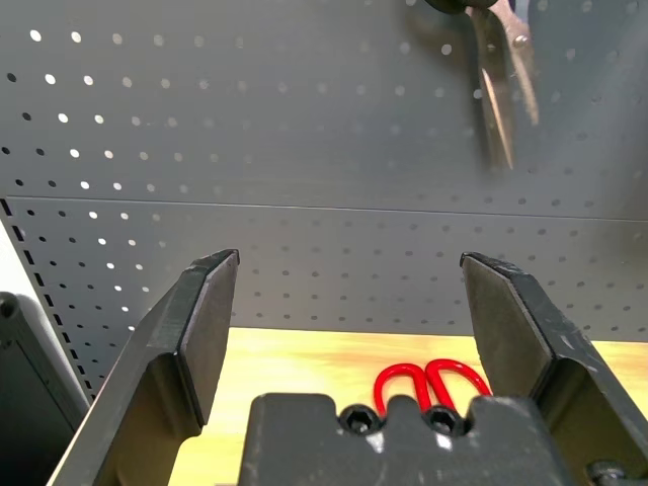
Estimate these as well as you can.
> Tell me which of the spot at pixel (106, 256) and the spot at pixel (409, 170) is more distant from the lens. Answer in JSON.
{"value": "spot at pixel (106, 256)"}
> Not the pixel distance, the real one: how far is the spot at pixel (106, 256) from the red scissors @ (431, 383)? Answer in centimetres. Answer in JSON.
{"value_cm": 26.8}
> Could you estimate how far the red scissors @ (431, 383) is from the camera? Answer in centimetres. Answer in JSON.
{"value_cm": 30.3}
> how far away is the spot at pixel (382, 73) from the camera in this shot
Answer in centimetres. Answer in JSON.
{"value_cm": 23.2}
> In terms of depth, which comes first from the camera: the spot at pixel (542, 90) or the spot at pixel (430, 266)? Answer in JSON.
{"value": "spot at pixel (542, 90)"}
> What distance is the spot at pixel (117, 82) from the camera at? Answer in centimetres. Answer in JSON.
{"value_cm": 23.9}
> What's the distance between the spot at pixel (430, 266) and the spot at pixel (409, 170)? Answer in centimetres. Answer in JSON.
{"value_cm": 8.2}
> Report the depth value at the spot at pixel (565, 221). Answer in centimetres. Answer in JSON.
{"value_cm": 28.2}
